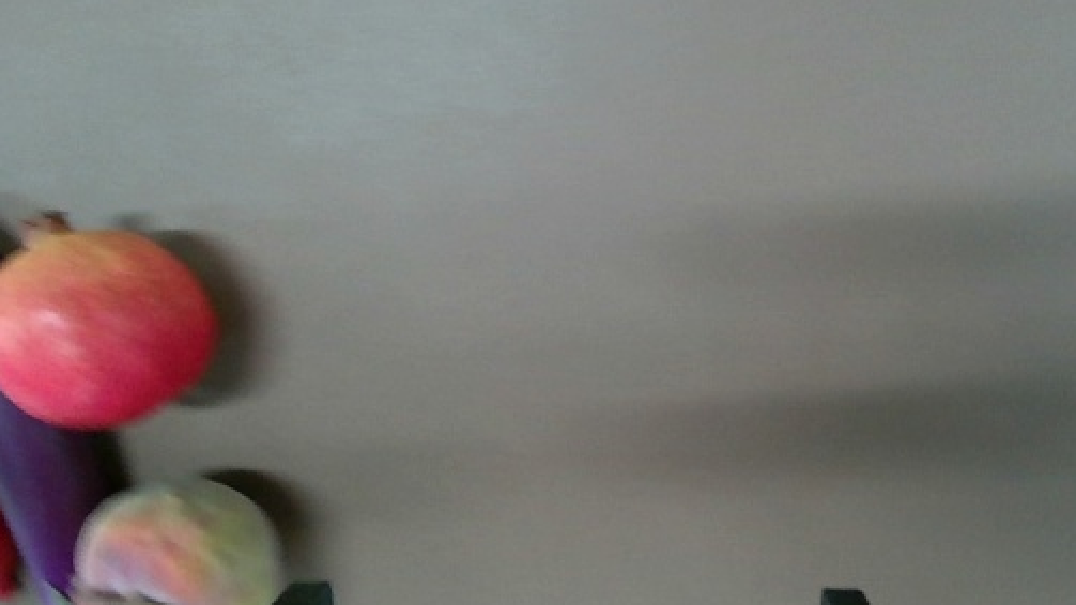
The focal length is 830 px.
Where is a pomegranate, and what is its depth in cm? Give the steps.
Location: (93, 326)
Edge pixels: (8, 257), (175, 397)
Size in the image = √((175 - 8)² + (397 - 257)²) = 218 px
True size ≈ 7.8 cm
Depth = focal length × true size / size in the image = 830 × 7.8 / 218 = 29.7 cm
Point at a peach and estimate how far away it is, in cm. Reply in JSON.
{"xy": [178, 561], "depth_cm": 32.4}
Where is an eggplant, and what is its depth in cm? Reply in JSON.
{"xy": [50, 475], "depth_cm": 35.1}
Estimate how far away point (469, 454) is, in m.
0.356
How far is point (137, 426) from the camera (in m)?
0.374
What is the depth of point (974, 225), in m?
0.310
